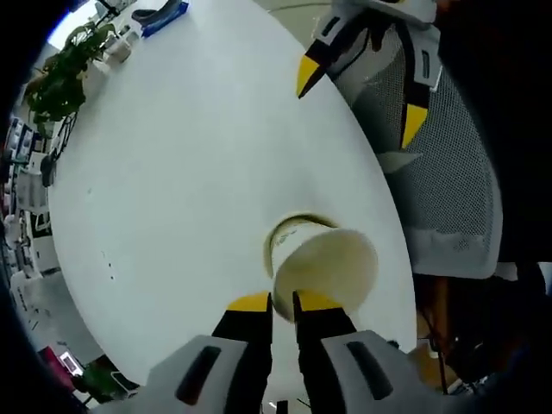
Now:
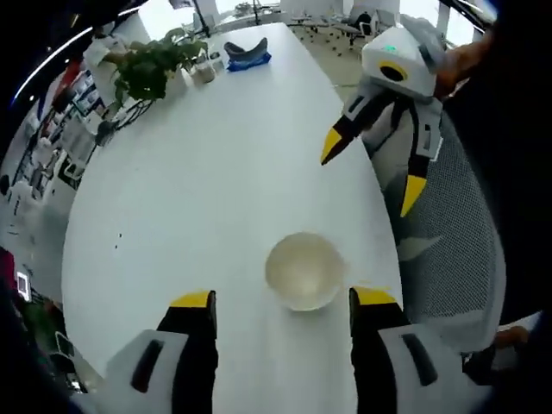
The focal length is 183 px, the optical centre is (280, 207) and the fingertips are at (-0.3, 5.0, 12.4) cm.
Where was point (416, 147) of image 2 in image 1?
[413, 73]
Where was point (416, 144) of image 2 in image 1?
[412, 71]
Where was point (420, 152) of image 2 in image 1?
[418, 79]
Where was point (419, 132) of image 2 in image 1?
[416, 59]
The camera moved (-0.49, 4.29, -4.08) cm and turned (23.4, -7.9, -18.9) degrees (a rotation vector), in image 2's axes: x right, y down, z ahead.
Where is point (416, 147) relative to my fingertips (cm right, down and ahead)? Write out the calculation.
Match in image 1: (413, 73)
Lens distortion: too large to triangulate
Depth ≈ 14.5 cm
Right of the camera ≈ 14.1 cm
Down from the camera ≈ -6.3 cm
From the fingertips = (right, down, depth) − fingertips = (14.1, -6.3, 14.5) − (-0.3, 5.0, 12.4) = (14.4, -11.3, 2.1) cm
Between the fingers? no
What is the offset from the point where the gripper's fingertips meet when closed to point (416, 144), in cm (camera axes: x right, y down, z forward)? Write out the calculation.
Match in image 1: (412, 71)
Lens distortion: too large to triangulate
Depth ≈ 14.5 cm
Right of the camera ≈ 14.2 cm
Down from the camera ≈ -6.6 cm
From the fingertips = (right, down, depth) − fingertips = (14.2, -6.6, 14.5) − (-0.3, 5.0, 12.4) = (14.5, -11.6, 2.1) cm
Between the fingers? no
